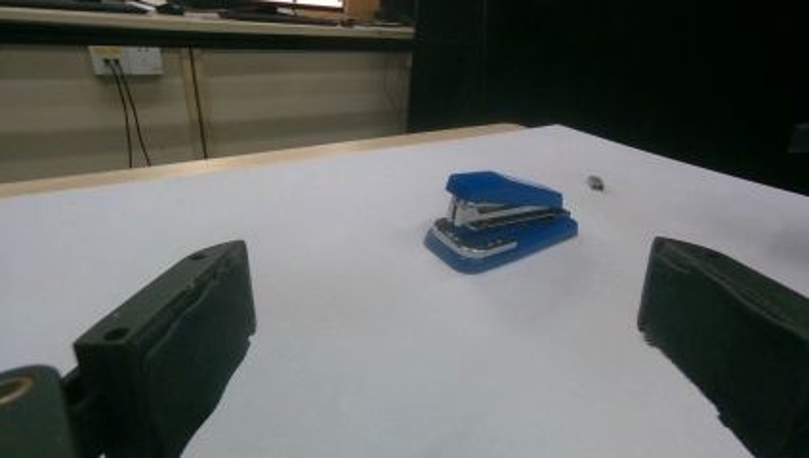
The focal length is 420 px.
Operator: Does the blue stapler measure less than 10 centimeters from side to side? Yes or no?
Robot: Yes
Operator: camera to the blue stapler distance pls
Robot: The camera is 31.7 centimeters from the blue stapler.
